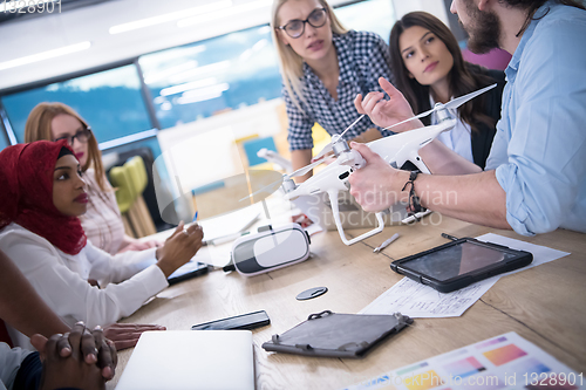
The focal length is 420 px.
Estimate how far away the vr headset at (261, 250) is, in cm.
131.4
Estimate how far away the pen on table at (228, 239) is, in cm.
178.0
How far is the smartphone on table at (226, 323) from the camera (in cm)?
98.4
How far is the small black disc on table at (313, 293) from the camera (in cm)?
103.1
